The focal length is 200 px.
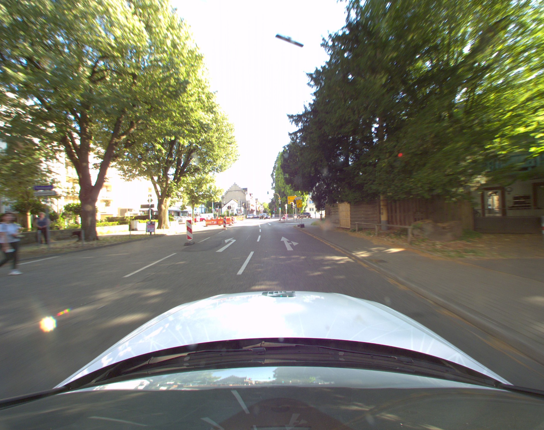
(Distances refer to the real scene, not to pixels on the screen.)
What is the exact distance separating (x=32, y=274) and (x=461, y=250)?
1194cm

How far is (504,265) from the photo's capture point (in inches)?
177

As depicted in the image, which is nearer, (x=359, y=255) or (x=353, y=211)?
(x=359, y=255)

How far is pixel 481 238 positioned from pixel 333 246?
210 inches

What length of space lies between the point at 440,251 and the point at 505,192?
1512cm

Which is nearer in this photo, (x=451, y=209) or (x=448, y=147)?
(x=448, y=147)

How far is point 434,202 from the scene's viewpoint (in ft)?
32.7

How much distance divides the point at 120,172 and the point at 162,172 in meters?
7.69

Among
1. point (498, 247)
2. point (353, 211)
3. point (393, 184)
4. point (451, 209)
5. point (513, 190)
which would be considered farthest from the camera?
point (513, 190)

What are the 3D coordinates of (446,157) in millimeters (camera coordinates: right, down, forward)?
(5553, -1800, 6620)

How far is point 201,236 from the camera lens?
13692 millimetres

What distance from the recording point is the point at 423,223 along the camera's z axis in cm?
851

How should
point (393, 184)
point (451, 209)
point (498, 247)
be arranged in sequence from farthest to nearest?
point (451, 209)
point (393, 184)
point (498, 247)

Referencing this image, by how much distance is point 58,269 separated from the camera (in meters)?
5.95

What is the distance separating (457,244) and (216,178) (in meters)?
30.5

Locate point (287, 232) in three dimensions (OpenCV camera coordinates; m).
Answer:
(0.83, 1.31, 14.55)

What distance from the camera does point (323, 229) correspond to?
1467 centimetres

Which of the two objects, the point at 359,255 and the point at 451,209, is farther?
the point at 451,209

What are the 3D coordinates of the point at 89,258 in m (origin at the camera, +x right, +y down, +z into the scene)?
(-6.70, 1.61, 7.33)

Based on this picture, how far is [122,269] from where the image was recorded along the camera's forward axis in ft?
18.8

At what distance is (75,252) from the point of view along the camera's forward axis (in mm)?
9103

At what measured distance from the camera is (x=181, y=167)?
2126 cm

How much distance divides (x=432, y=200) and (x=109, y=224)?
2485cm
